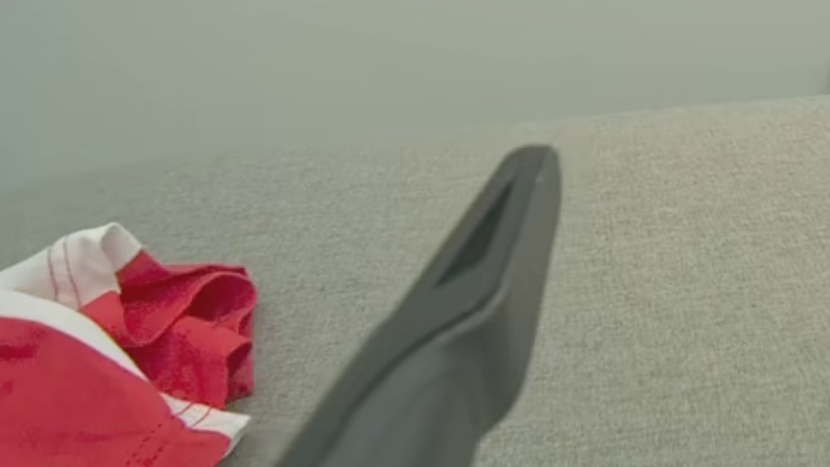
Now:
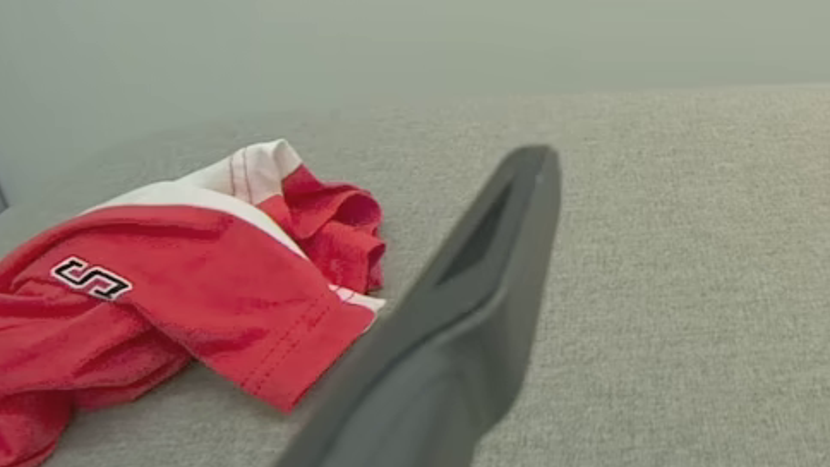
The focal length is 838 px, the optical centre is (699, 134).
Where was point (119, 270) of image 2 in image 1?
out of view
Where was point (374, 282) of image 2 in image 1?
[240, 388]
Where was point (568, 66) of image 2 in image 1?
[502, 81]
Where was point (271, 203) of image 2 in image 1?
[101, 304]
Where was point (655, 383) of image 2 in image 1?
out of view
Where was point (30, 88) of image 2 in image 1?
out of view
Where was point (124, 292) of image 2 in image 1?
out of view
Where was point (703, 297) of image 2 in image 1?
[642, 386]
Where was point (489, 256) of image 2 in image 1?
on the gripper
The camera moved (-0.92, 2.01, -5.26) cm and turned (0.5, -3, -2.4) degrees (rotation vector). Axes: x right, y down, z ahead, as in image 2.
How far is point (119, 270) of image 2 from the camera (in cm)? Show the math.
Match in image 1: out of view, so can't triangulate
Depth ≈ 27.2 cm
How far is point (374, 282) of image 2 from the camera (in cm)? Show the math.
Match in image 1: (240, 388)
Lens distortion: small
With the camera's turn undone = (240, 388) rotated by (-0.5, 3, 2.4) degrees = (284, 371)
Shift in x = 284 - 374 = -90 px
Pixels from centre = 284 - 699 = -415 px
Depth = (focal length * move right - pixels from centre * move ahead) / shift = (838 * (-0.92) - (-415) * (-5.26)) / (-90) = (-770.96 - 2182.9) / (-90) = -2953.86 / (-90) = 32.8 cm
